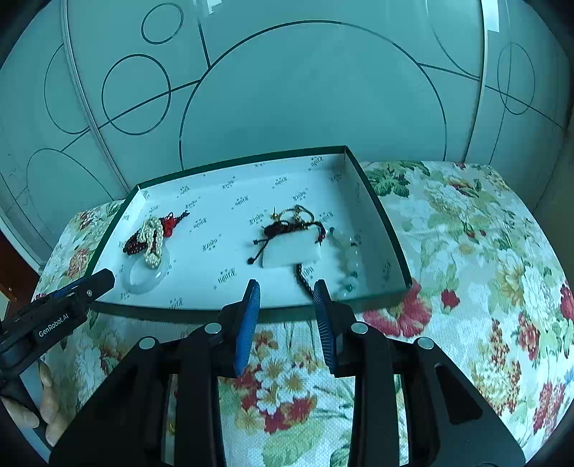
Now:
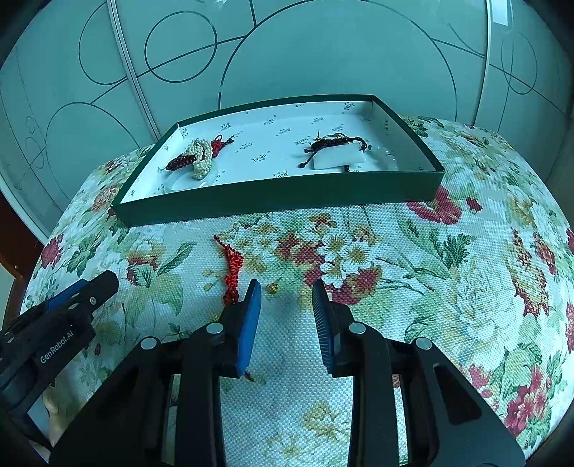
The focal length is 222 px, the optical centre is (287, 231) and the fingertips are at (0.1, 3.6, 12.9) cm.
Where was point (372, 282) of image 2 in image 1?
[305, 411]
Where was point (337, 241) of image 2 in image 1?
[275, 366]
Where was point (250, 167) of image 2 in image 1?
[200, 259]
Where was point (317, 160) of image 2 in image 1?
[267, 255]
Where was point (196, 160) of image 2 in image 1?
[147, 249]
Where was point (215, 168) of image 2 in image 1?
[166, 257]
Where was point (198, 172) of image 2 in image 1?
[150, 263]
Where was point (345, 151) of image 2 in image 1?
[300, 243]
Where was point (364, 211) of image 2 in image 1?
[310, 329]
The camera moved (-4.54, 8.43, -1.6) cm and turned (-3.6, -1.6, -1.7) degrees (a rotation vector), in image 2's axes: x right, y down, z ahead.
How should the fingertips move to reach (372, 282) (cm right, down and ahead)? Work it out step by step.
Match in image 1: (305, 411)
Lens distortion: too large to triangulate
Depth ≈ 14.0 cm
Right of the camera ≈ 5.8 cm
Down from the camera ≈ 3.4 cm
Offset = (right, down, depth) − fingertips = (5.8, 3.4, 14.0) − (0.1, 3.6, 12.9) = (5.7, -0.2, 1.1) cm
Between the fingers? no
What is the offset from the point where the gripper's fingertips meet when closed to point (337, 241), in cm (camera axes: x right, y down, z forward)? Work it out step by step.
Match in image 1: (275, 366)
Lens distortion: too large to triangulate
Depth ≈ 16.5 cm
Right of the camera = (x − centre x) × depth / focal length = (337 − 287) × 16.5 / 222 = 3.7 cm
Down from the camera = (y − centre y) × depth / focal length = (241 − 231) × 16.5 / 222 = 0.7 cm
Offset = (right, down, depth) − fingertips = (3.7, 0.7, 16.5) − (0.1, 3.6, 12.9) = (3.6, -2.9, 3.6) cm
Between the fingers? no
